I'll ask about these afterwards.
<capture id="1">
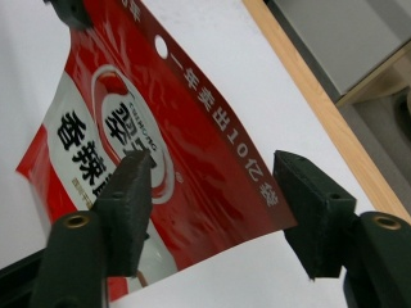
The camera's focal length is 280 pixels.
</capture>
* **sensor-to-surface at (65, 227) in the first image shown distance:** 0.06 m
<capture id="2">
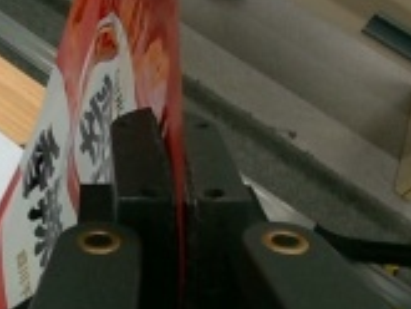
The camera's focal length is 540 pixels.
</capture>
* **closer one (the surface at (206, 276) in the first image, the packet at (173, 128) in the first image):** the packet at (173, 128) in the first image
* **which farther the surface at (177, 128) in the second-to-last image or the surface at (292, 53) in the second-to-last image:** the surface at (292, 53) in the second-to-last image
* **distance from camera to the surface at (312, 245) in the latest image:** 0.07 m
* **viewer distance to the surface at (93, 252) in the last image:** 0.07 m
